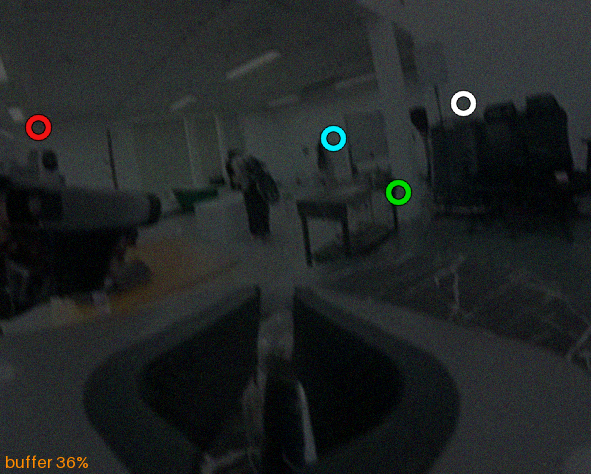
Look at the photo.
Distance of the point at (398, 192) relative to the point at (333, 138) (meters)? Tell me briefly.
Straight-line distance, the point at (333, 138) to the point at (398, 192): 3.24m.
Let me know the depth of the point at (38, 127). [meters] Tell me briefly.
The point at (38, 127) has a depth from the camera of 4.17m.
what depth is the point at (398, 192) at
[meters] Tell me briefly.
In this image, the depth of the point at (398, 192) is roughly 3.10m.
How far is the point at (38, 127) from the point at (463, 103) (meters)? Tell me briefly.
The point at (463, 103) lies at a distance from the point at (38, 127) of about 7.61m.
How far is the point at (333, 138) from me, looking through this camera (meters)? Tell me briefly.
In camera coordinates, the point at (333, 138) has a depth of 5.86m.
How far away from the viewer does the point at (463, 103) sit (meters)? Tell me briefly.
The distance between the lens and the point at (463, 103) is 2.99m.
